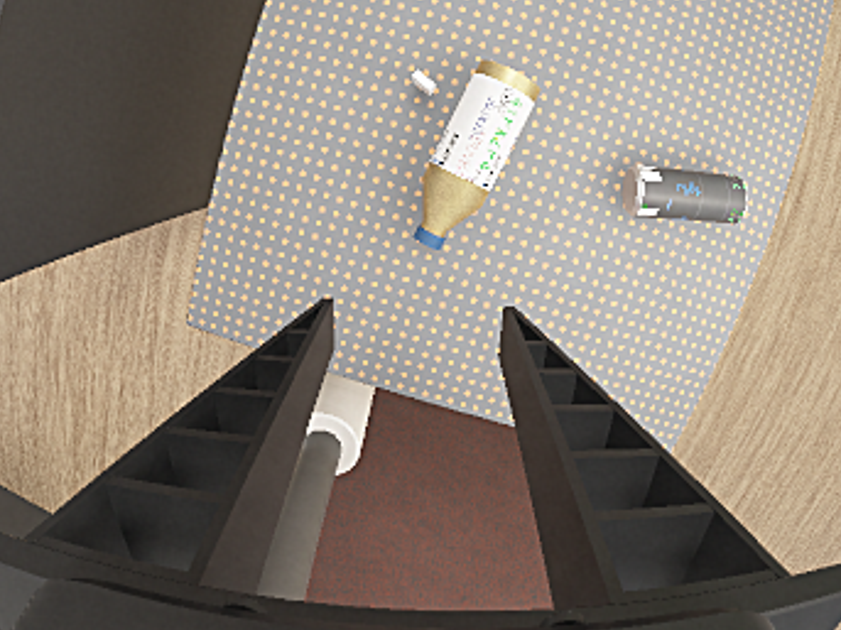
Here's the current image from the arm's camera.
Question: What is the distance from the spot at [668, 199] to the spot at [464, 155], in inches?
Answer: 8.3

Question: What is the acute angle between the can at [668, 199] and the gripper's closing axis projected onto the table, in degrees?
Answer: 2

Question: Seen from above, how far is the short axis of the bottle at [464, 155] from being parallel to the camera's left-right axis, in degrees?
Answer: 22

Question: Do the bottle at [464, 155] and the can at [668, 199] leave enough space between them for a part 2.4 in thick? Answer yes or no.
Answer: yes

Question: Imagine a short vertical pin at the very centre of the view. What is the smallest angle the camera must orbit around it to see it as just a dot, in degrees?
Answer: 18

